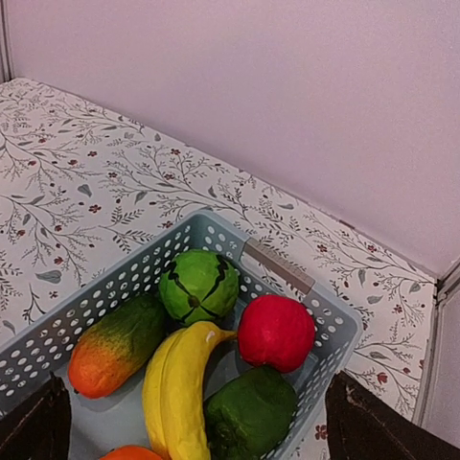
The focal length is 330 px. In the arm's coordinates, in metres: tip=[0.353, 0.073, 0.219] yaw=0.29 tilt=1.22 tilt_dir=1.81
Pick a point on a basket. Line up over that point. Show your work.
Basket: pixel (30, 356)
Spot straight below the gripper: (170, 446)
Gap right in the picture ≈ -0.120 m
Gap up in the picture ≈ 0.064 m
Picture right, in the arm's axes = (cos(yaw), sin(yaw)) = (cos(0.29), sin(0.29)) = (0.958, 0.286)
Picture up, in the arm's axes = (-sin(yaw), cos(yaw)) = (-0.286, 0.958)
Move = gap right × picture right + gap up × picture up = -0.120 × (0.958, 0.286) + 0.064 × (-0.286, 0.958) = (-0.133, 0.027) m
Target = tip + move = (0.353, 0.073) + (-0.133, 0.027) = (0.220, 0.100) m
Length of the move = √((-0.133)² + 0.027²) = 0.136 m
Lined up before the move (within 0.02 m)? 0.136 ≥ 0.02, so no
